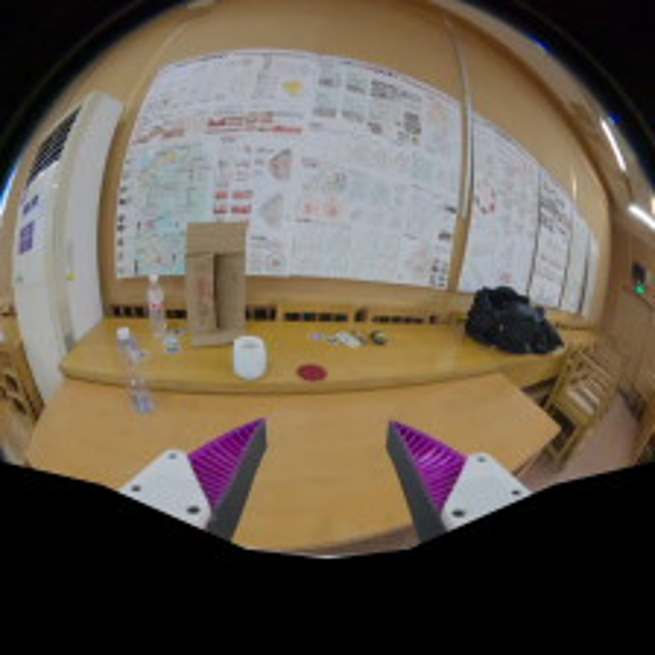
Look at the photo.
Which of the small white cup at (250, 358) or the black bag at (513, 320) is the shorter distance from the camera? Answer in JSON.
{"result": "small white cup"}
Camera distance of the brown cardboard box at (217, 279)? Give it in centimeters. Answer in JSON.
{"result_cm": 86}
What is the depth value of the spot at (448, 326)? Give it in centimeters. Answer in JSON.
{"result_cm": 131}
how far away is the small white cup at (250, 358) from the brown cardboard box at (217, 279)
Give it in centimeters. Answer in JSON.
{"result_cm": 39}
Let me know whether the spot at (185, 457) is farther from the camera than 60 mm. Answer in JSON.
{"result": true}
